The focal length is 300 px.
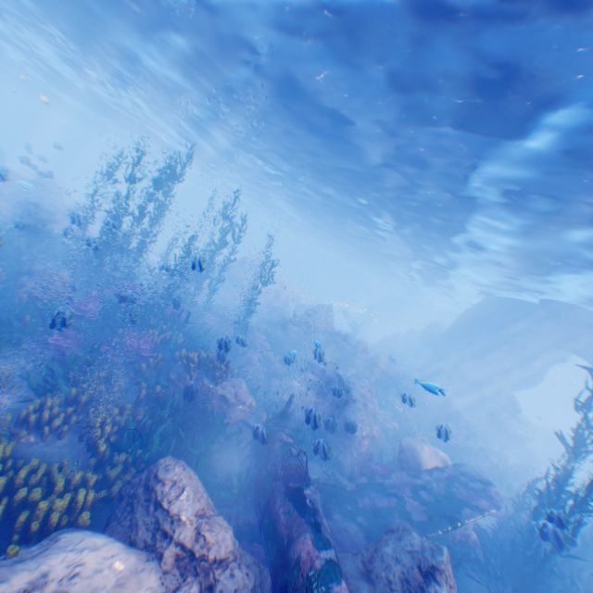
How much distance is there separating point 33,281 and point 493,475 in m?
25.4

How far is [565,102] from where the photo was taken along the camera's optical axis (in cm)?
763

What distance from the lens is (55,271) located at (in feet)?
40.9

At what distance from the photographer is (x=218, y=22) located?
11.0 metres

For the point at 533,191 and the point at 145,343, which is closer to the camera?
the point at 145,343

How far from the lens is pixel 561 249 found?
1488cm

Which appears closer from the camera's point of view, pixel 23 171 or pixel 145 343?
pixel 145 343

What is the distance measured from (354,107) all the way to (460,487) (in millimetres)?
13906

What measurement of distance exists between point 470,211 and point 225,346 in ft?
47.3

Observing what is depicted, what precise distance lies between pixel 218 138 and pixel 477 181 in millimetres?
19561

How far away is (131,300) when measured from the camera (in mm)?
10086

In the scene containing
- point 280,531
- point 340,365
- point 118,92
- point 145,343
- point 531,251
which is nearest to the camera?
point 280,531

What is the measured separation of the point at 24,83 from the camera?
1631 inches

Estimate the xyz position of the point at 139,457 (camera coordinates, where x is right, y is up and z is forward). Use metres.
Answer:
(-3.69, -3.77, 6.96)

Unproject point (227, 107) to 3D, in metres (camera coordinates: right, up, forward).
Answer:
(-4.09, 11.18, 17.58)

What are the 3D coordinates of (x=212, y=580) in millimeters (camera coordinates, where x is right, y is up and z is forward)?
(-1269, -4299, 4488)

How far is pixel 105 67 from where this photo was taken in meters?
20.7

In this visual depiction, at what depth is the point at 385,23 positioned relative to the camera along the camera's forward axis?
7910mm

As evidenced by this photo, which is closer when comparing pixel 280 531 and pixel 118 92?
pixel 280 531

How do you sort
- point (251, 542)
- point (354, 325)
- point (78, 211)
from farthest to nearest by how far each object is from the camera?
point (354, 325) > point (78, 211) > point (251, 542)

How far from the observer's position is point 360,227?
29.2m

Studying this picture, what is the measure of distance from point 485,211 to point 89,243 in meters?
17.2

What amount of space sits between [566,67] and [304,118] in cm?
1025
